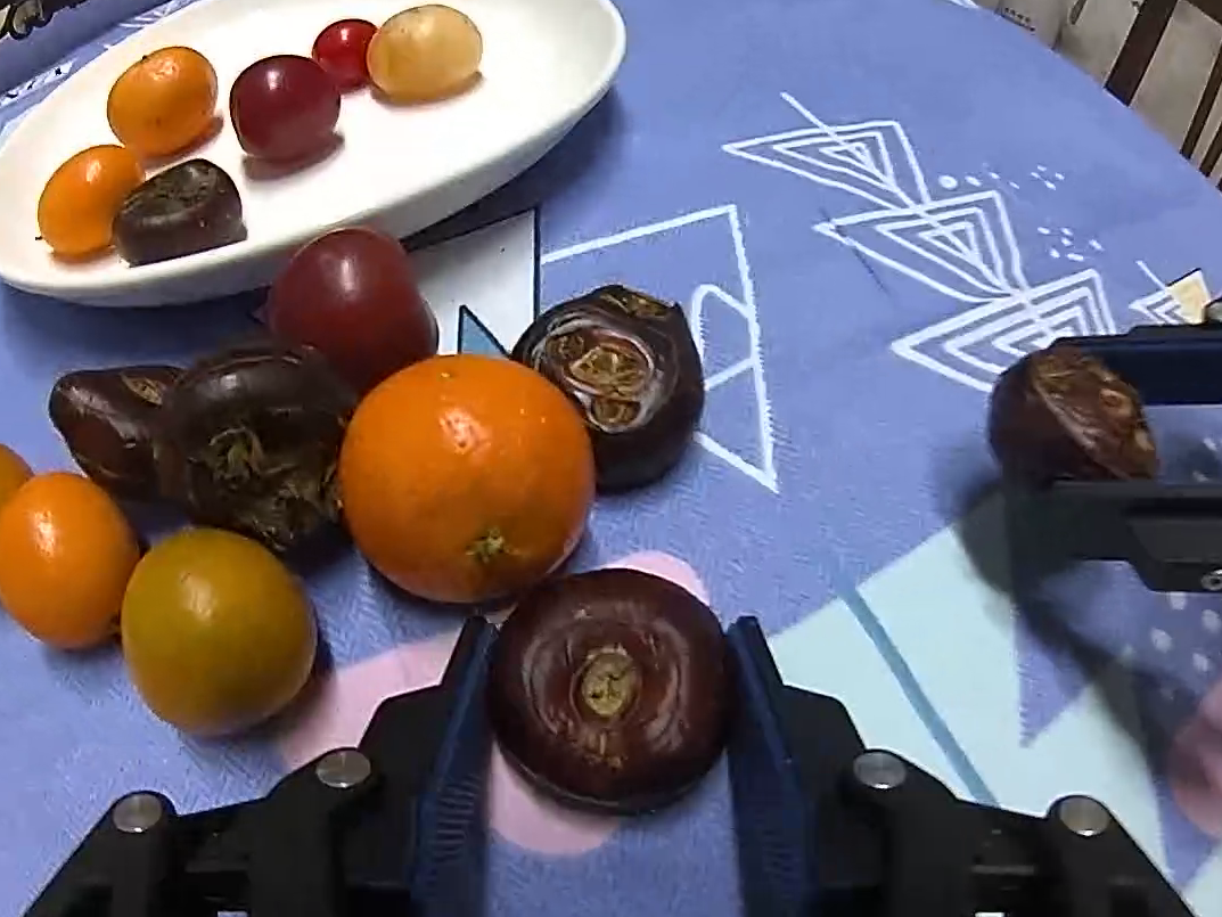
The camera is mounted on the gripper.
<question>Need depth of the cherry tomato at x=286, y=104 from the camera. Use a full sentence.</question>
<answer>The distance between the lens and the cherry tomato at x=286, y=104 is 184 mm.</answer>
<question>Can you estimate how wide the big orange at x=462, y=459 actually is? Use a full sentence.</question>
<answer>The estimated width of the big orange at x=462, y=459 is 42 mm.</answer>
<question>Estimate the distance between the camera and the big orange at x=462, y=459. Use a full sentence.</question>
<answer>The image puts the big orange at x=462, y=459 at a depth of 104 mm.</answer>
